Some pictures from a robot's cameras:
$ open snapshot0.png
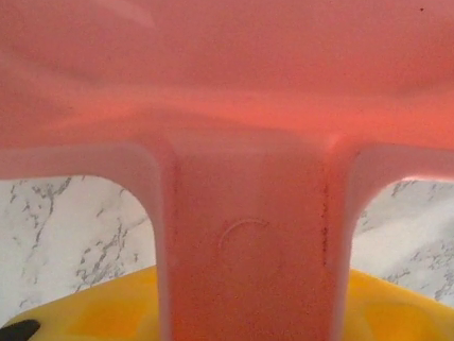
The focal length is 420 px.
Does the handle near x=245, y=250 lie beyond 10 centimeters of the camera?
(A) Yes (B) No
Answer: B
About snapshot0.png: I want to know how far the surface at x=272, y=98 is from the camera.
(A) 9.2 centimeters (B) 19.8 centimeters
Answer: A
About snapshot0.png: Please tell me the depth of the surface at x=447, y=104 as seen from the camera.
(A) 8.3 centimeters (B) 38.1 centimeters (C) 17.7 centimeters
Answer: A
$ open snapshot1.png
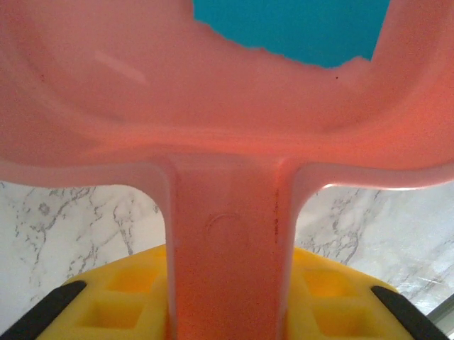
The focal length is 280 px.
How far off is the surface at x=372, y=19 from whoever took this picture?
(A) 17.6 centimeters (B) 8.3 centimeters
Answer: B
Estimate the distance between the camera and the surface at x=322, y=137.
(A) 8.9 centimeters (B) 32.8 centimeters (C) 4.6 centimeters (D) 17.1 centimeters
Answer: A
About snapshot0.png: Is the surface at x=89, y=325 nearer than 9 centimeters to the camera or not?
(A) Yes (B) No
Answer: A
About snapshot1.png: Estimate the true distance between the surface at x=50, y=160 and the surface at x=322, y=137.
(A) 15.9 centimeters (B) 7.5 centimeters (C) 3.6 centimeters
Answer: B
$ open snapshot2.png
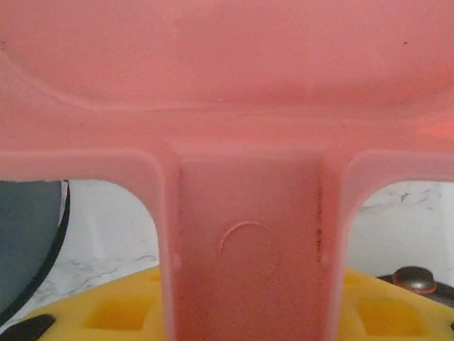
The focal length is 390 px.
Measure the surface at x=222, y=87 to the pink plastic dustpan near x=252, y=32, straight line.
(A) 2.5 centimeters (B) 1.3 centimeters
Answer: B
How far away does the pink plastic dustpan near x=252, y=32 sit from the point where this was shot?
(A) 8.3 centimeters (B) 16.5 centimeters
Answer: A
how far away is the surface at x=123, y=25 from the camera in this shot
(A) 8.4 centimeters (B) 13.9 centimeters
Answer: A
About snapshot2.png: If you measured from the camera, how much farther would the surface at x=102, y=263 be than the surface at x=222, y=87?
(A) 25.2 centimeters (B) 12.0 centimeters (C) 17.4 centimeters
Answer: A
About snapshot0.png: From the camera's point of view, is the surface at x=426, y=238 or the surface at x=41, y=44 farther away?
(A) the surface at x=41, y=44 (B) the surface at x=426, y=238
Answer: B
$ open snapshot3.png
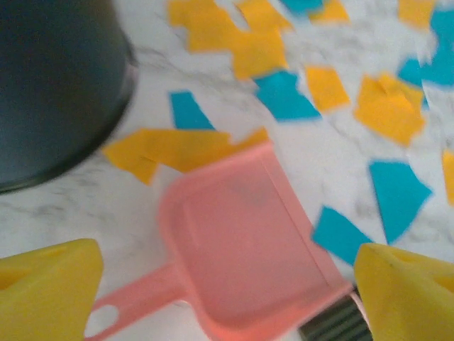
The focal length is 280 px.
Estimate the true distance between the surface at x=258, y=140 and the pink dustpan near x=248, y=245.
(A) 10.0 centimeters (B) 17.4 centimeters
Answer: A
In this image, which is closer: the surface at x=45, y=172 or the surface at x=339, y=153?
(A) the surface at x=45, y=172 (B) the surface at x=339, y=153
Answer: A
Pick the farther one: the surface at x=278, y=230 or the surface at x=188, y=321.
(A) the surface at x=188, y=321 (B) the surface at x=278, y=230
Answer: B
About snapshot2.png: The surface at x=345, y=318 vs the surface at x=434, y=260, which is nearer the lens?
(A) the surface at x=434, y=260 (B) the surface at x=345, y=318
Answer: B
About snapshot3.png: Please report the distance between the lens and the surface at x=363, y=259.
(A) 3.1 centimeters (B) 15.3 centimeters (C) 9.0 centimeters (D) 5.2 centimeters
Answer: C
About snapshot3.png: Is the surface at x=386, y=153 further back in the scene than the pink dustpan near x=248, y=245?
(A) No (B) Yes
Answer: B
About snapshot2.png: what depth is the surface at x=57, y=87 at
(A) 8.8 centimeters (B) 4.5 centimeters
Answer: A
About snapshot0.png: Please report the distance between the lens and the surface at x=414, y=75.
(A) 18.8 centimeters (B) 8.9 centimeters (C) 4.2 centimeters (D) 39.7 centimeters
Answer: B
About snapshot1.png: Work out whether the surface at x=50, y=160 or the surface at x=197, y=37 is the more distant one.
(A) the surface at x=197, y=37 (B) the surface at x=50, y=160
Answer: A
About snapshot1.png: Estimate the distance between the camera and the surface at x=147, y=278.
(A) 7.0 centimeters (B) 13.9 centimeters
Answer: A
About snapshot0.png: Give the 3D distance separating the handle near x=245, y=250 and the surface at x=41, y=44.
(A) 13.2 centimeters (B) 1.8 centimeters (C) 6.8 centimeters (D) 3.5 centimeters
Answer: C
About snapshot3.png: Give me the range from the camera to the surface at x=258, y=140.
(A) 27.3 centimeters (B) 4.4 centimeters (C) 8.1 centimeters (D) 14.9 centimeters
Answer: A
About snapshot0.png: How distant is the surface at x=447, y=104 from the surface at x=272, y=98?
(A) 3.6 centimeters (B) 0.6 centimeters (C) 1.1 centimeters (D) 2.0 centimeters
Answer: A
